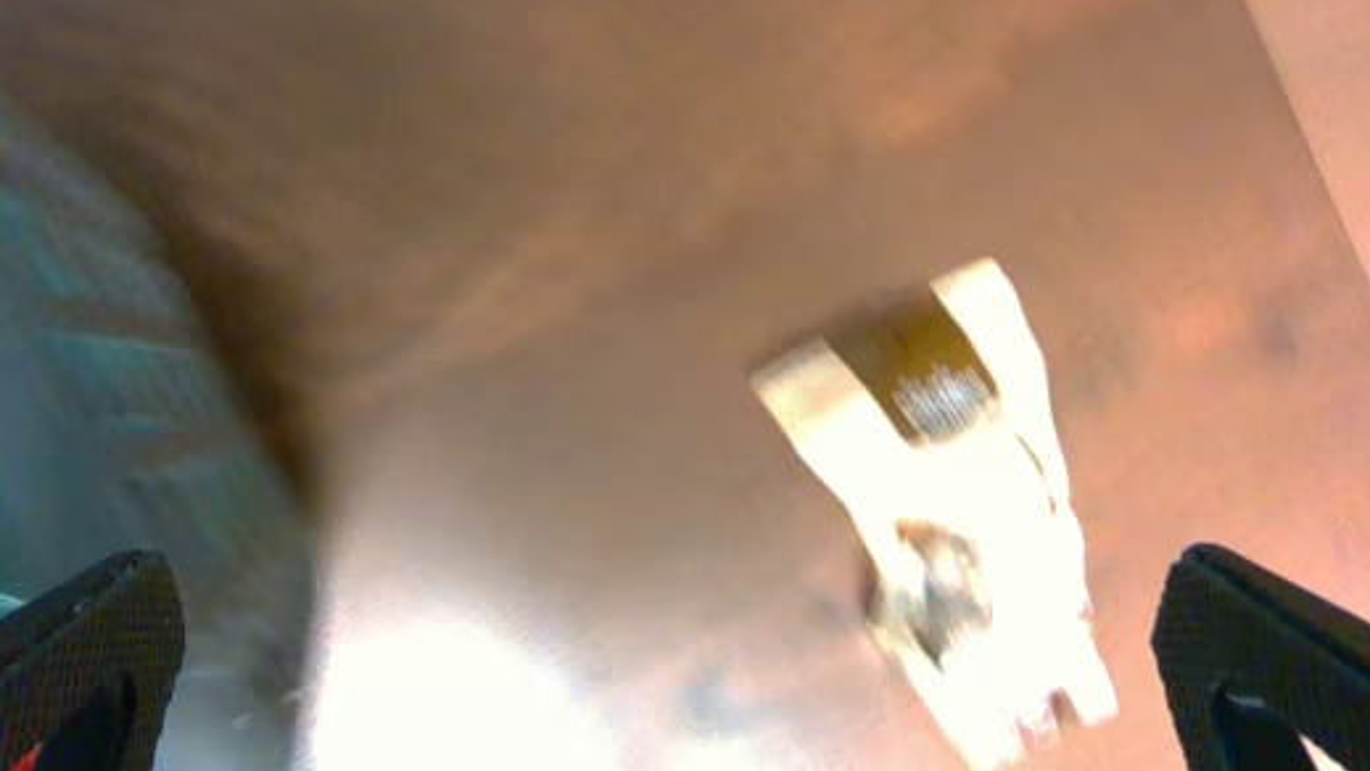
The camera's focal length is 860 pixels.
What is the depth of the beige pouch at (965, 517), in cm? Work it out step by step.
Actual span ≈ 23.3 cm
Endpoints: (873, 313), (1059, 724)
Apparent span = √((1059 - 873)² + (724 - 313)²) = 451 px
Distance = focal length × actual span / apparent span = 860 × 23.3 / 451 = 44.4 cm
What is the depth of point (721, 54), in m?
0.425
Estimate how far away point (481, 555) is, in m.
0.387
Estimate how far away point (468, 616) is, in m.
0.384
